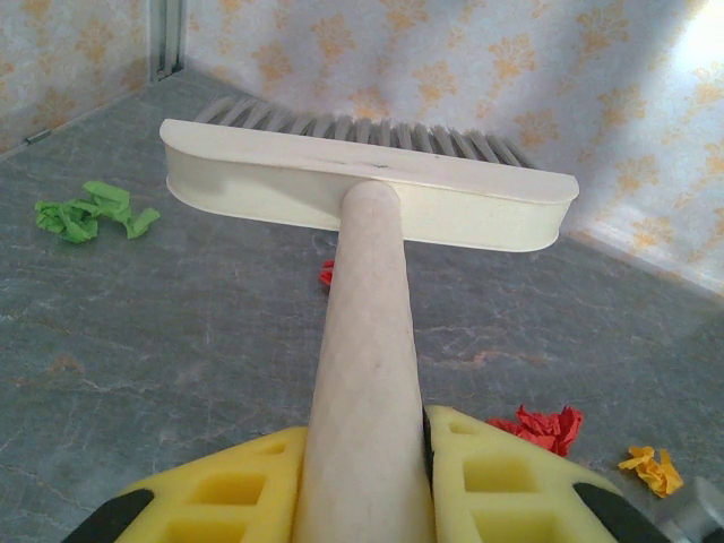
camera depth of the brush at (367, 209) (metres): 0.133
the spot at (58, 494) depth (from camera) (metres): 0.233
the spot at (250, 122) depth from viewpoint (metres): 0.173
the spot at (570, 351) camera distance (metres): 0.440
